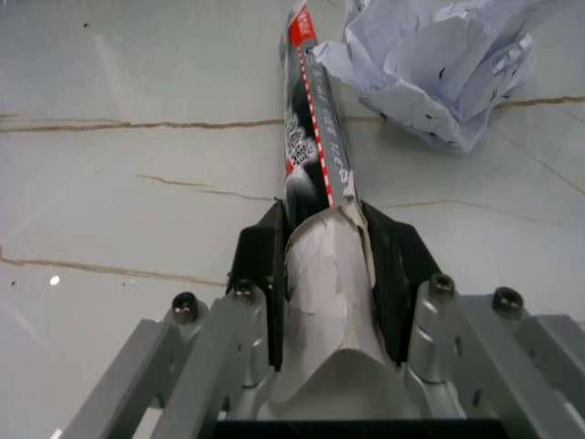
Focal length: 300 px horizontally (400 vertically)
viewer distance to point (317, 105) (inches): 5.8
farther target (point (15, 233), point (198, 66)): point (198, 66)
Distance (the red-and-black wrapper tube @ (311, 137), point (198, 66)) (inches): 5.8
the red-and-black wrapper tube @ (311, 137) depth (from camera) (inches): 5.5
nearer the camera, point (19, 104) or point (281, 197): point (281, 197)
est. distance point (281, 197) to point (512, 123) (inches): 5.0
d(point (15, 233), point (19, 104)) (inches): 5.5
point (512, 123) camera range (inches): 6.2
